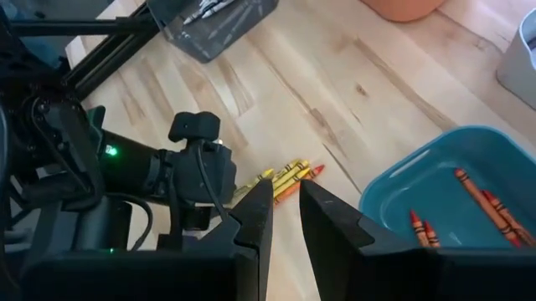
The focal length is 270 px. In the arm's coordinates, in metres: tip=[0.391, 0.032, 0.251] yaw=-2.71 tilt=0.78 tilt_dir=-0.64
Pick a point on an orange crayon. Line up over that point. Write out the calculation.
Orange crayon: pixel (505, 229)
Where the gripper would land: (363, 221)
Error right in the image ≈ 0.135 m
Error up in the image ≈ -0.010 m
Image right, in the arm's axes = (cos(yaw), sin(yaw)) = (cos(-2.71), sin(-2.71)) = (-0.908, -0.418)
Image up, in the arm's axes = (-sin(yaw), cos(yaw)) = (0.418, -0.908)
Move = error right × image right + error up × image up = 0.135 × (-0.908, -0.418) + (-0.010) × (0.418, -0.908) = (-0.127, -0.047) m
Goal = tip + move = (0.391, 0.032) + (-0.127, -0.047) = (0.264, -0.015) m
Distance to move = √((-0.127)² + (-0.047)²) = 0.135 m
Lined up before moving (within 0.02 m)? 0.135 ≥ 0.02, so no
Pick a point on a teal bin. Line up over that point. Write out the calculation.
Teal bin: pixel (417, 186)
Where the gripper would land: (363, 221)
Error right in the image ≈ 0.063 m
Error up in the image ≈ 0.038 m
Image right, in the arm's axes = (cos(yaw), sin(yaw)) = (cos(-2.71), sin(-2.71)) = (-0.908, -0.418)
Image up, in the arm's axes = (-sin(yaw), cos(yaw)) = (0.418, -0.908)
Move = error right × image right + error up × image up = 0.063 × (-0.908, -0.418) + 0.038 × (0.418, -0.908) = (-0.041, -0.061) m
Goal = tip + move = (0.391, 0.032) + (-0.041, -0.061) = (0.350, -0.029) m
Distance to move = √((-0.041)² + (-0.061)²) = 0.073 m
Lined up before moving (within 0.02 m)? 0.073 ≥ 0.02, so no
